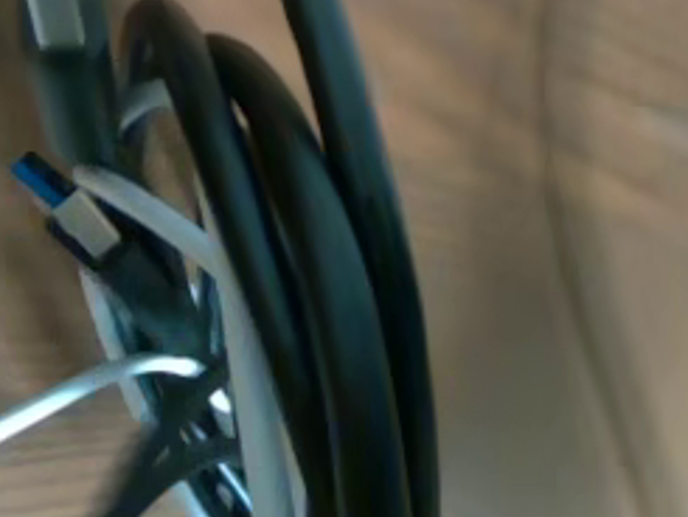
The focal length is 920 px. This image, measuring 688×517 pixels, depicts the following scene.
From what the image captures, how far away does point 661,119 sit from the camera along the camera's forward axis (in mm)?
390

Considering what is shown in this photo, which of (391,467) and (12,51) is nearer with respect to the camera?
(391,467)

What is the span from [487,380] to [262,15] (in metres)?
0.18

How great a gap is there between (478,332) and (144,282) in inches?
6.97

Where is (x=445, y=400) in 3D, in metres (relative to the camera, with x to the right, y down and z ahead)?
(0.035, 0.049, 0.313)

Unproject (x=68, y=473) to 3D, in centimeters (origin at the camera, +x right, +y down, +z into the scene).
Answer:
(-5.9, 4.6, 19.7)

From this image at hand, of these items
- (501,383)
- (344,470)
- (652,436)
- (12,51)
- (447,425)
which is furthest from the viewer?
(652,436)

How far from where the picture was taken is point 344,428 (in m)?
0.07

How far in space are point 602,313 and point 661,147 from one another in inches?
3.06

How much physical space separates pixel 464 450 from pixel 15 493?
18.6 centimetres

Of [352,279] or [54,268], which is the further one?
[54,268]

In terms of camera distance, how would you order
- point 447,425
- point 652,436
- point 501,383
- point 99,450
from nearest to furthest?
point 99,450 < point 447,425 < point 501,383 < point 652,436

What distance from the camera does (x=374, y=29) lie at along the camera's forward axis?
231 millimetres

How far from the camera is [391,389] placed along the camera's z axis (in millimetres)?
70

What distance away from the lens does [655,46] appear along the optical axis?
36.6 cm

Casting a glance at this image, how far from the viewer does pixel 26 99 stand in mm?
165

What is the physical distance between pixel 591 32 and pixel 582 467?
0.712ft

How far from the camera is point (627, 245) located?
402 mm

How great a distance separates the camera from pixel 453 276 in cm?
29.4

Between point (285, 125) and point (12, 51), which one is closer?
point (285, 125)

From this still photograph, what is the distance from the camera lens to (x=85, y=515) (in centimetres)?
20.4

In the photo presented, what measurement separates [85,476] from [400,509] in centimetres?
14.8

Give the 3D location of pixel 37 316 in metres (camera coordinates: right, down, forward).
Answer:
(-0.060, 0.011, 0.180)
